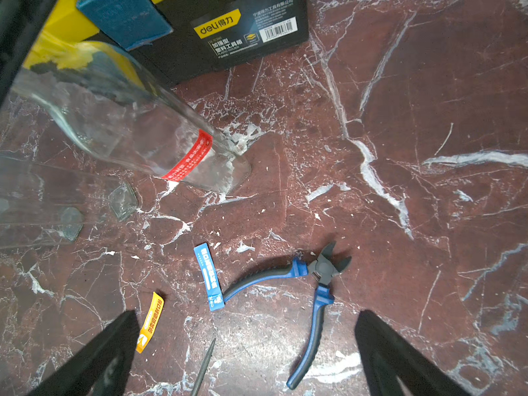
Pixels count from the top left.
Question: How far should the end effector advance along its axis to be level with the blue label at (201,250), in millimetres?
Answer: Around 179 mm forward.

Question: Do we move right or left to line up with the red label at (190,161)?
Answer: I'm going with left.

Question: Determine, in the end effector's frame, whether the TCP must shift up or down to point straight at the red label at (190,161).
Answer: In the gripper's own frame, pointing straight at the red label at (190,161) requires the gripper to move up.

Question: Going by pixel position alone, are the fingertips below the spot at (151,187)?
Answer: Yes.

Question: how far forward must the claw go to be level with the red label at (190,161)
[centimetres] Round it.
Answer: Close to 11 cm.

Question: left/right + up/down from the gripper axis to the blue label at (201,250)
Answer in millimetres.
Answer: You'd move 62 mm to the left and 112 mm down.

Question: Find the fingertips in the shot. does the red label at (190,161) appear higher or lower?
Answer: In the shot, the red label at (190,161) appears higher than the fingertips.

